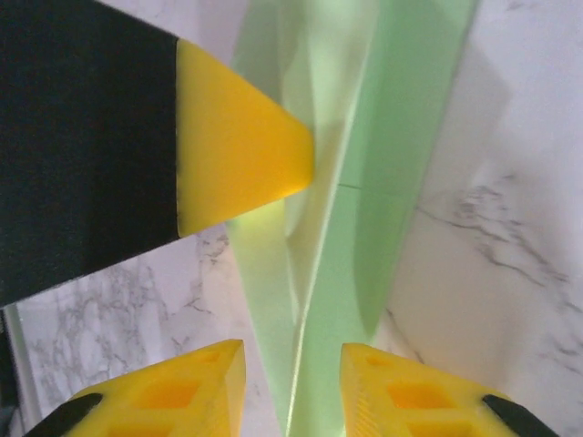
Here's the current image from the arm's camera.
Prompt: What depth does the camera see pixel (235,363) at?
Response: 8.2 centimeters

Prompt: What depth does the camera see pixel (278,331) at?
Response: 12.0 centimeters

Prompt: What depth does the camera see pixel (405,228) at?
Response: 9.6 centimeters

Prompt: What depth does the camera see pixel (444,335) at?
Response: 8.6 centimeters

